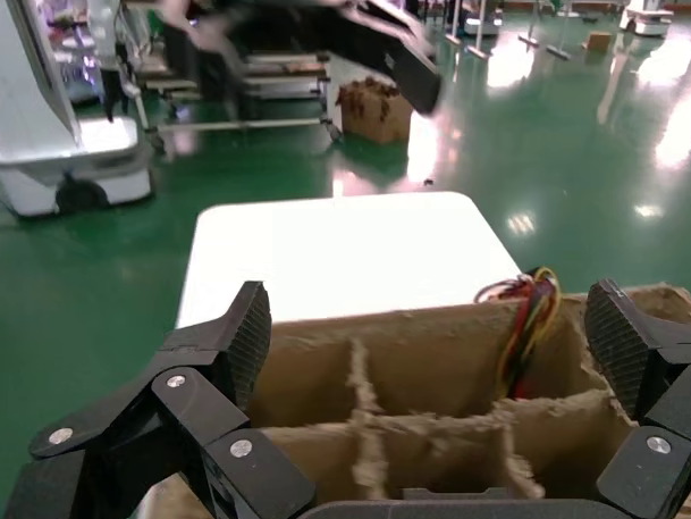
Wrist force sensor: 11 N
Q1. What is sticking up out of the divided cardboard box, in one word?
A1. Wires

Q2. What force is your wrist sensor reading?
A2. My wrist force sensor reads 11 N.

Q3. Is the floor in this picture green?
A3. Yes, the floor is green.

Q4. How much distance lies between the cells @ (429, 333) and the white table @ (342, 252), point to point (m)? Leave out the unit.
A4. 0.53

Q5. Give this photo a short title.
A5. Gripper Over a Divided Box

